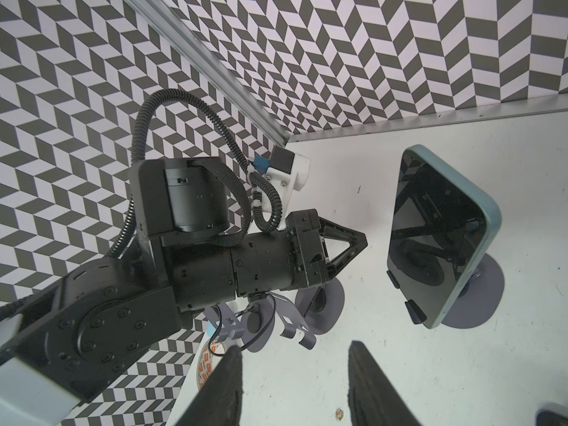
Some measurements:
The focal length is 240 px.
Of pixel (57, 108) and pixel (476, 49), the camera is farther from pixel (57, 108).
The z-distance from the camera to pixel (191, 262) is 19 cm.
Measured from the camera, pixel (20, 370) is 12 cm away.
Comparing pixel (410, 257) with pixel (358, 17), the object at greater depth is pixel (358, 17).
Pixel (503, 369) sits 20 cm from the camera.
